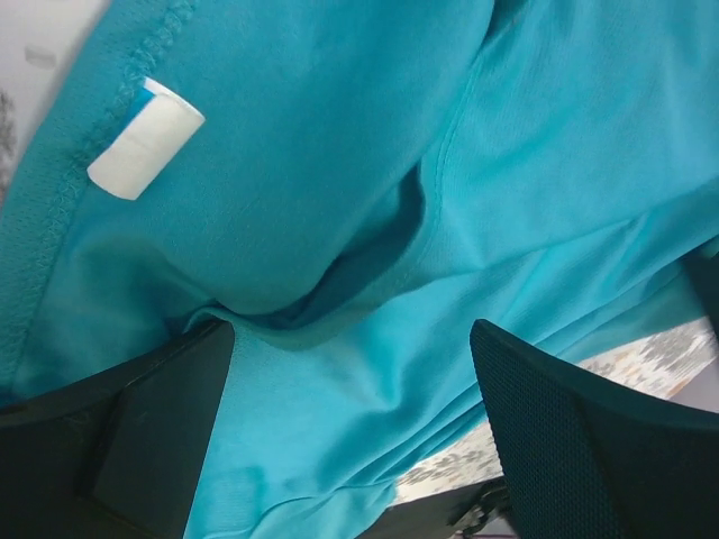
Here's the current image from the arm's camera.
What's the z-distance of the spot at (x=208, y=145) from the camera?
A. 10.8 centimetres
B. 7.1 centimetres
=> A
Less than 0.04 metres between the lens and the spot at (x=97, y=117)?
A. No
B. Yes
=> A
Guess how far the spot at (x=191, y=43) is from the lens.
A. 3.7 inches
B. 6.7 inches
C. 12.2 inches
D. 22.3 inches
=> A
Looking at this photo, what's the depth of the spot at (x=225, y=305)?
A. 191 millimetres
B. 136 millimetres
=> B
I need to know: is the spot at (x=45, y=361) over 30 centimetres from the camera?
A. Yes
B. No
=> B
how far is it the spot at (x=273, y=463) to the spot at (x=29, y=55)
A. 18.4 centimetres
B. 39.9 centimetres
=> A
